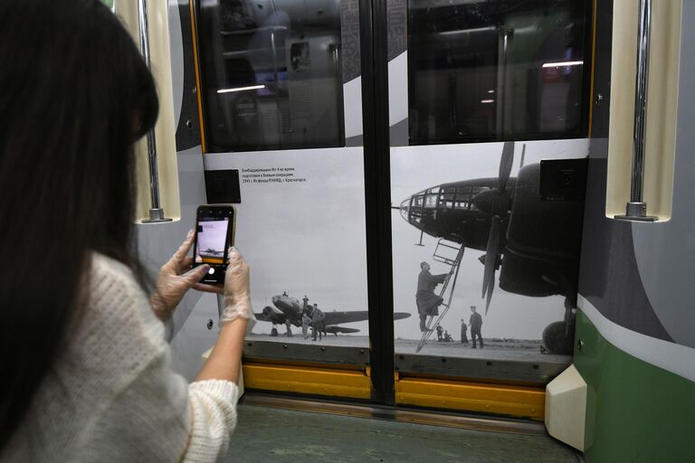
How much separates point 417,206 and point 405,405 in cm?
100

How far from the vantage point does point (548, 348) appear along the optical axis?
2111 mm

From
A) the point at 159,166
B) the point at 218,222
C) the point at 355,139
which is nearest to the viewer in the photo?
the point at 218,222

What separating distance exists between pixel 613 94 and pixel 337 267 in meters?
1.38

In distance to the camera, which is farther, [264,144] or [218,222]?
[264,144]

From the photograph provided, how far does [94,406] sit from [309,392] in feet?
6.52

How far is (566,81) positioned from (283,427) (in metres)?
2.02

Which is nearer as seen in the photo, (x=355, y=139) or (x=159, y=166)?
(x=159, y=166)

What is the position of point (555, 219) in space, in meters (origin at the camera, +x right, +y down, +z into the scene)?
(0.90, -0.05, 2.01)

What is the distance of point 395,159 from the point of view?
212 centimetres

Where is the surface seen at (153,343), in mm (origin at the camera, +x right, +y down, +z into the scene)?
(-251, 144, 602)

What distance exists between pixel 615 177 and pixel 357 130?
110 centimetres

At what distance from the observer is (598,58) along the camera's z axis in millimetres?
1812

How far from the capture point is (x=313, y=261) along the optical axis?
2334 mm

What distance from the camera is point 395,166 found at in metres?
2.13

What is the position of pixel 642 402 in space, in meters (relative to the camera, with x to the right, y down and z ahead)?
(0.93, 0.54, 1.48)

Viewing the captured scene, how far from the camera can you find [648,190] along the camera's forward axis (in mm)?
1361

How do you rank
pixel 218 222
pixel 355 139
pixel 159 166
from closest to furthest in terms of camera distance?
1. pixel 218 222
2. pixel 159 166
3. pixel 355 139

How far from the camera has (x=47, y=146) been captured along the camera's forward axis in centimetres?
55

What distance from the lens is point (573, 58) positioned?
1898 mm

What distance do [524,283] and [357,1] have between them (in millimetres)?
1455

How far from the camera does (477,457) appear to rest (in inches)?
78.3
